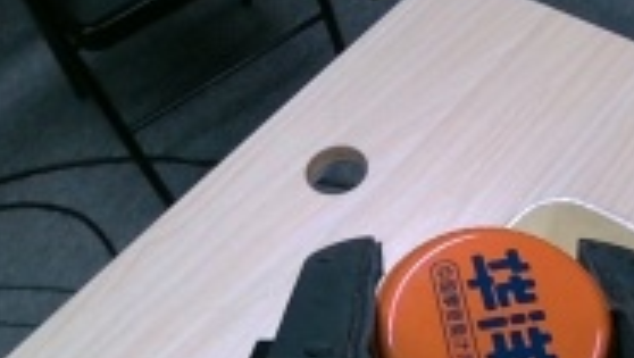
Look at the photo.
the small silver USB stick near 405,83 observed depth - not found
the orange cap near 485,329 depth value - 8 cm
